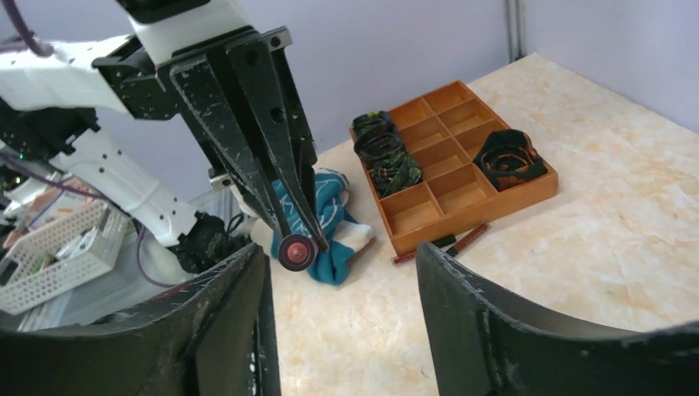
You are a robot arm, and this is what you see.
How far does the point at [120, 195] lie from the point of view of this shot? A rough figure will do.
=> Roughly 50cm.
I want to know how far the point at [597, 133] is from the camera. A rough figure will do.
=> Approximately 59cm.
checking depth order, the point at [352, 127] or the point at [675, 34] nearer the camera?
=> The point at [675, 34] is in front.
Please report the distance between the lens and the point at [161, 344]. A rough figure will do.
=> About 6cm.
Verify: the point at [247, 153] has smaller depth from the camera than the point at [344, 80].
=> Yep
distance from the point at [344, 80] to the point at [161, 344]? A rough figure will do.
=> Around 80cm.
